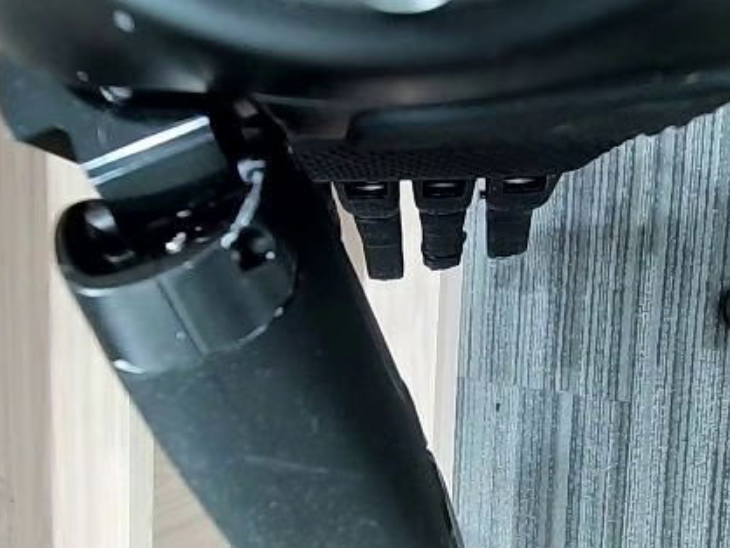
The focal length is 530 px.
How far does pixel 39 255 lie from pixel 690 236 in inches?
23.54

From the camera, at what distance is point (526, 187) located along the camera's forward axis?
0.354ft

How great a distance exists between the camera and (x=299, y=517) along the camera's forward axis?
0.238ft

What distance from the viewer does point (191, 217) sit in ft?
0.215

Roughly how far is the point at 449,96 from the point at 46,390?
0.379m

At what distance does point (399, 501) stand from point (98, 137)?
0.208 ft

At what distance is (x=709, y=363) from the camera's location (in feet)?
1.802

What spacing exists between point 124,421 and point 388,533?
272 mm

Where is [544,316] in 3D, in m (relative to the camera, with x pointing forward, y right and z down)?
(0.636, 0.219, 0.053)

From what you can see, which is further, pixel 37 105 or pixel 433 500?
pixel 433 500

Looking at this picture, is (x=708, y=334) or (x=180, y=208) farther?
(x=708, y=334)

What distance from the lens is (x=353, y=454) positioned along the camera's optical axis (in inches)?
2.87

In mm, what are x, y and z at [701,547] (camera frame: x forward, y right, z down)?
(550, 368, 299)

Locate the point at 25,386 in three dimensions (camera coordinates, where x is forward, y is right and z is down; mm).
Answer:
(366, -231, 77)

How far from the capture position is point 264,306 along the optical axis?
63 mm

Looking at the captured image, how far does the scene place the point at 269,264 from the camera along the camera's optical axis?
0.062 meters

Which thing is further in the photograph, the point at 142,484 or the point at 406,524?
the point at 142,484

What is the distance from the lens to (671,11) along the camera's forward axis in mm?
47

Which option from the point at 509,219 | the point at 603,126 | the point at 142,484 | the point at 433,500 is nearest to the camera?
the point at 603,126

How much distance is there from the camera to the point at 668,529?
56.8 cm

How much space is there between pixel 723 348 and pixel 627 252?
5.50 inches

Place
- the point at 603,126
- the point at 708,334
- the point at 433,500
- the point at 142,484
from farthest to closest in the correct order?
the point at 708,334
the point at 142,484
the point at 433,500
the point at 603,126
